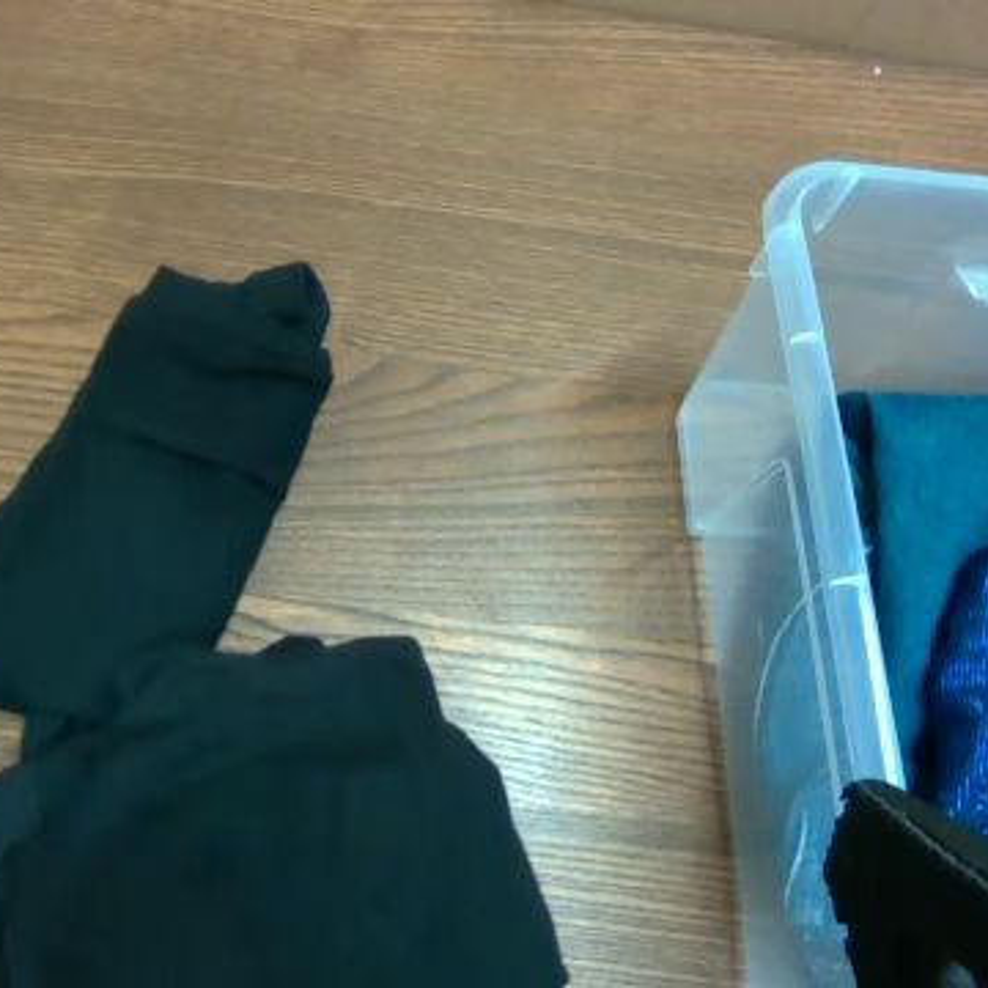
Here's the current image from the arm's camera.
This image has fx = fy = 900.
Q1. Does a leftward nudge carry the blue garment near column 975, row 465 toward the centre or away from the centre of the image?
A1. toward the centre

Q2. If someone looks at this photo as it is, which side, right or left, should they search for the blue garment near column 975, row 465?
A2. right

